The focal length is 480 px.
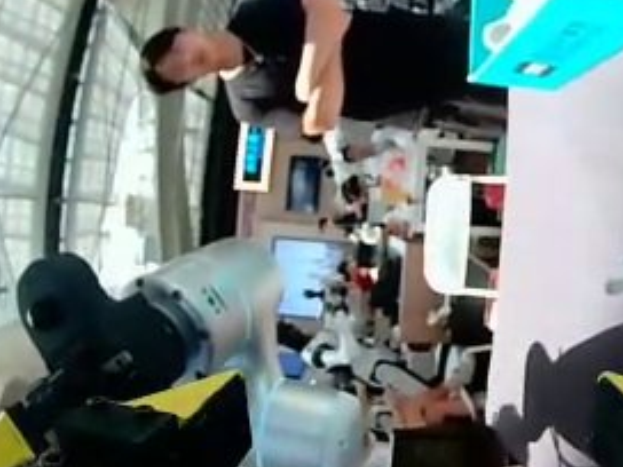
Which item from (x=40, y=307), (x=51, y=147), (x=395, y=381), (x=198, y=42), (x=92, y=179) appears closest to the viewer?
(x=40, y=307)

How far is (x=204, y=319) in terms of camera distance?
348 millimetres

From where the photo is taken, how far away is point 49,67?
533.3 centimetres

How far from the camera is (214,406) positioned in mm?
104

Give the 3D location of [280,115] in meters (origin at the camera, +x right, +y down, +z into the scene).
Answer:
(-0.106, -0.370, 1.505)

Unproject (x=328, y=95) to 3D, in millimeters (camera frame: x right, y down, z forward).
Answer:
(41, -392, 1334)

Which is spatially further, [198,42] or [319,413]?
[198,42]

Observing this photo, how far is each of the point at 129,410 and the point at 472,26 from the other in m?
0.776

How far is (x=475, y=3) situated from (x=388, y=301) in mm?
2523

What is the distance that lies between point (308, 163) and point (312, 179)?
0.236 metres

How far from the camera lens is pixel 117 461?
2.87 inches

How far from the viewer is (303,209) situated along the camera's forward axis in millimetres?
6891

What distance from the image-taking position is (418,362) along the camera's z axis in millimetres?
3460

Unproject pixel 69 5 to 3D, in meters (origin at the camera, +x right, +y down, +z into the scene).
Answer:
(-3.420, -2.889, 5.391)

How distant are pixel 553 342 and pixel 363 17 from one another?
3.661ft

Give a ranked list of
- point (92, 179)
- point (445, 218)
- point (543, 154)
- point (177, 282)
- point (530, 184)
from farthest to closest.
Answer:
point (92, 179)
point (445, 218)
point (530, 184)
point (543, 154)
point (177, 282)

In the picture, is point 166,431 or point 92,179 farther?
point 92,179

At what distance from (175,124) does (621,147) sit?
6.779 meters

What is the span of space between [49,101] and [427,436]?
5948 mm

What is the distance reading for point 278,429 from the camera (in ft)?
1.320

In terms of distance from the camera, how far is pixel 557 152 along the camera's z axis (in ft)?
2.189

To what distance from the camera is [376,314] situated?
10.608 feet

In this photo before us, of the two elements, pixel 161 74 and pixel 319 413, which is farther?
pixel 161 74
